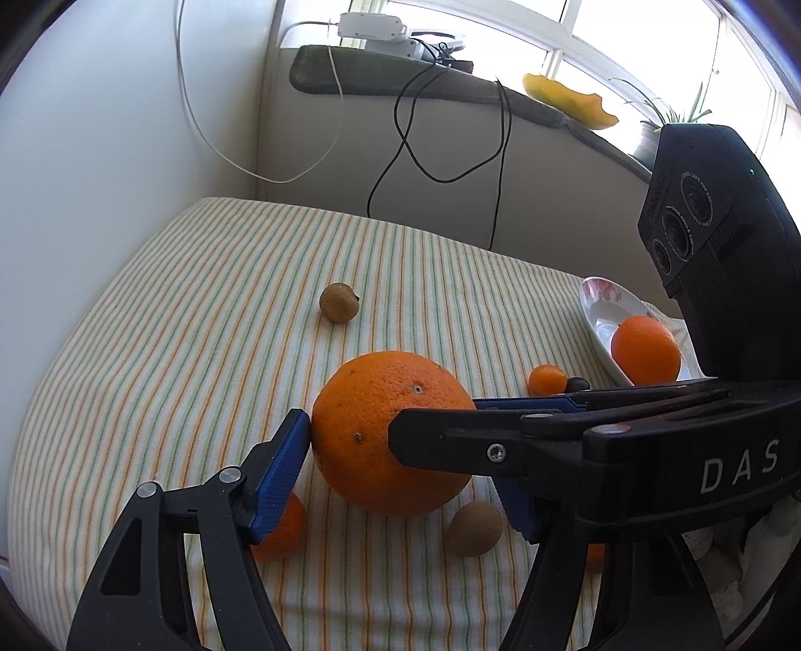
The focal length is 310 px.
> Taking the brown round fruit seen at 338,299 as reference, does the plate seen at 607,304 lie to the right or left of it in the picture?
right
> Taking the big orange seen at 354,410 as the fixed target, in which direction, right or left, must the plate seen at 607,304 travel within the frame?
left
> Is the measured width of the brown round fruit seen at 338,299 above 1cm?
yes
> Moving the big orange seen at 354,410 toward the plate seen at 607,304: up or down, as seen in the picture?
up
